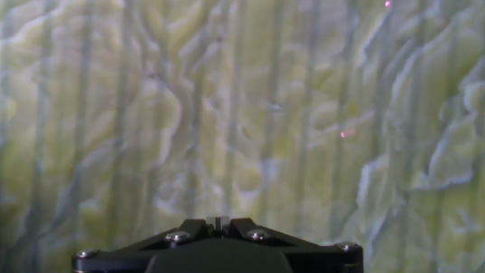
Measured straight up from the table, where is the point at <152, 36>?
0 mm
